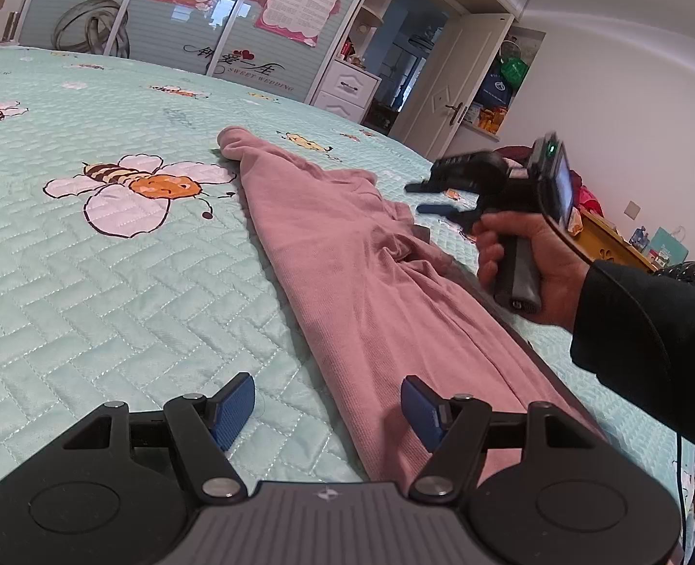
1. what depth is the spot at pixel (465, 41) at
251.4 cm.
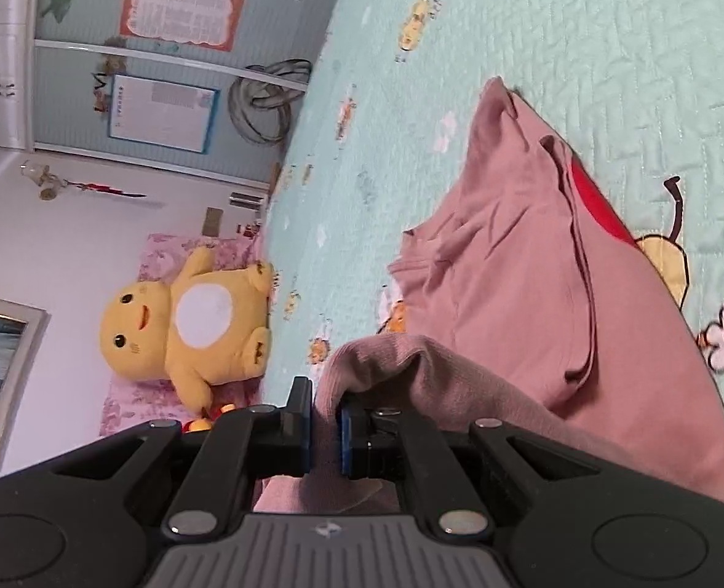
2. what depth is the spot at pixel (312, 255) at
99.7 cm.
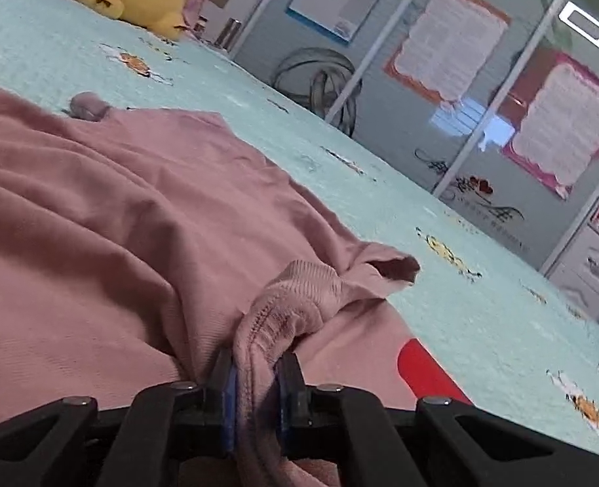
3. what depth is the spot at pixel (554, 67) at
209.8 cm.
